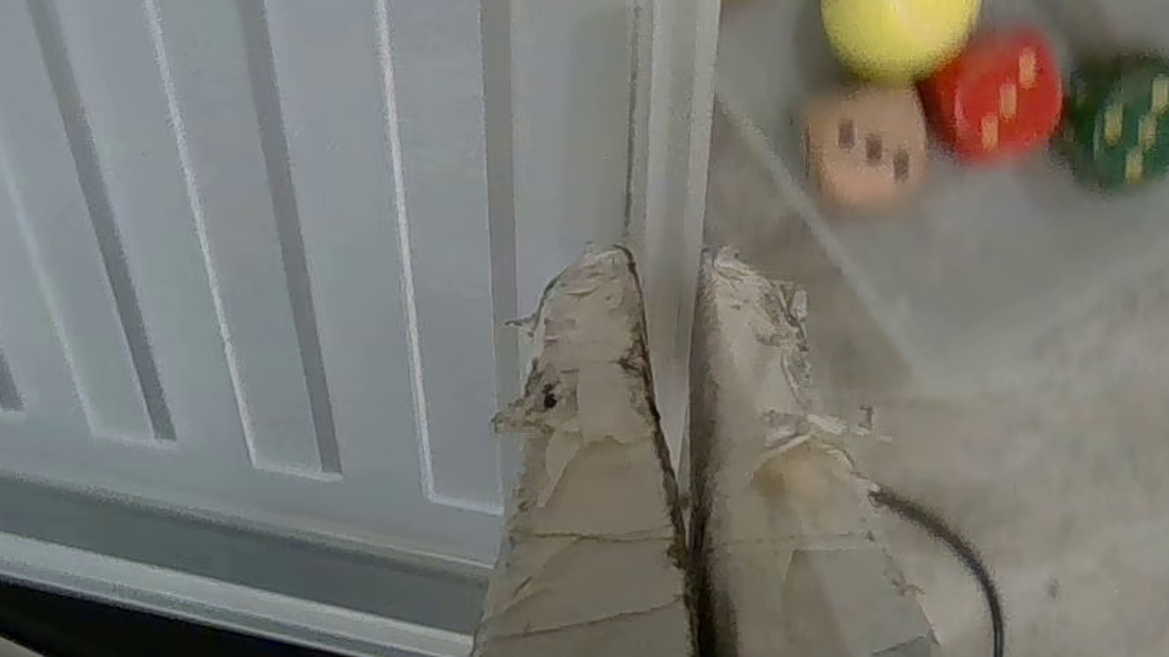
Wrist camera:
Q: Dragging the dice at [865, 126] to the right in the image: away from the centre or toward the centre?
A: away from the centre
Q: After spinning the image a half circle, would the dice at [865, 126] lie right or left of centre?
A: left
